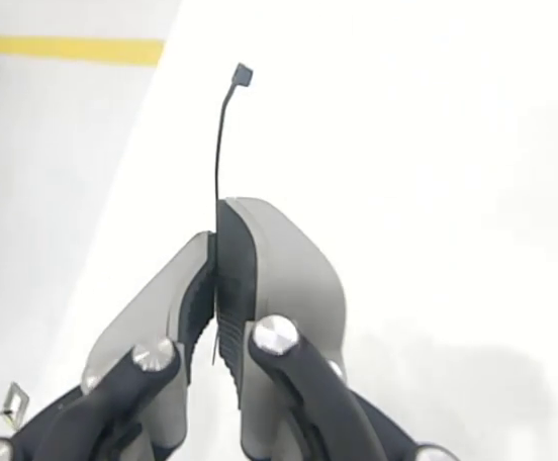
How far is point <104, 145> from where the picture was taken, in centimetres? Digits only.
152.5
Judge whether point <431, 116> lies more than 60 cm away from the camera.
No
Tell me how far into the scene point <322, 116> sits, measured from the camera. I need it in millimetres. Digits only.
375
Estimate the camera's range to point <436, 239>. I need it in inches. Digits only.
12.3
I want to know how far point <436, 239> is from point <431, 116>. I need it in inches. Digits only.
3.5
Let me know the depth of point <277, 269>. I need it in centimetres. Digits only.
10.5
